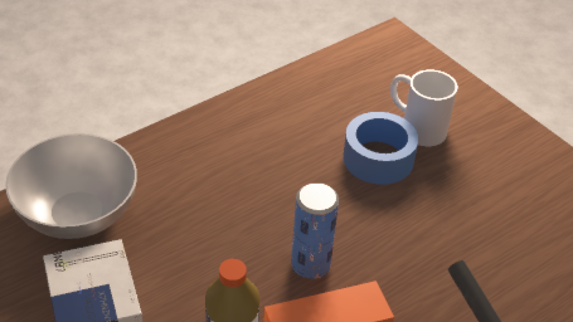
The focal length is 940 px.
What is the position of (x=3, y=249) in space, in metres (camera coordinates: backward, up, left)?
(-1.249, -0.120, 0.383)

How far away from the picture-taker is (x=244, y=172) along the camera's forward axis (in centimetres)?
137.5

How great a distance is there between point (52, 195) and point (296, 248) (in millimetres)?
366

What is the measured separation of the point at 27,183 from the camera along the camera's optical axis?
1.29m

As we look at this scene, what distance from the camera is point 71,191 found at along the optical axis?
1.32 m

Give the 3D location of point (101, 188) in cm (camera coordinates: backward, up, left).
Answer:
(-132.7, -3.9, 26.5)

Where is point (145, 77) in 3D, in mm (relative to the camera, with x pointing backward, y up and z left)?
(-2625, 237, 398)

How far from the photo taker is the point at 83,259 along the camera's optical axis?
3.902 ft

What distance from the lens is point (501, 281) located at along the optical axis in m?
1.25

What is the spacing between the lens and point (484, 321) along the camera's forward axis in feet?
3.45

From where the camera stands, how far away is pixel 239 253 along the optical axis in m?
1.27

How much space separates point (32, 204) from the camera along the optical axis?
1287 mm

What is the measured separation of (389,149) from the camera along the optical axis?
4.676ft
